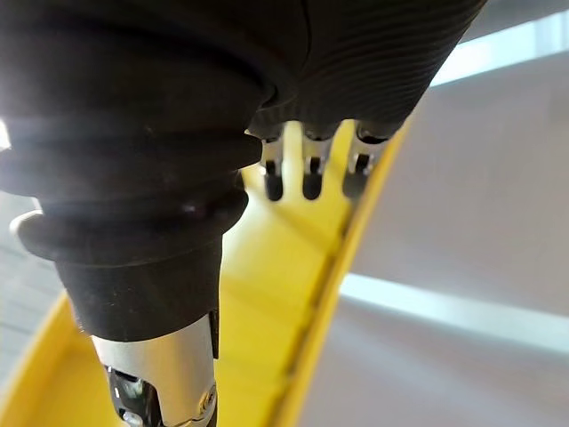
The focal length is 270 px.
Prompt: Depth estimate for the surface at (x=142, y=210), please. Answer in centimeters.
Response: 5.6 cm.

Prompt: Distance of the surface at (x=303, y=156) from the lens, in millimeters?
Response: 162 mm.

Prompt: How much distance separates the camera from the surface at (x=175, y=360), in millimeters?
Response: 78 mm.

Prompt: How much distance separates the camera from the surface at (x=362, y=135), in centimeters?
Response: 12.1 cm.

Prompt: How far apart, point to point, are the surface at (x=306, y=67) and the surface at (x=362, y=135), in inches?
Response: 2.4 in.

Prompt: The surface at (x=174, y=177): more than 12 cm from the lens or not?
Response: Nope.

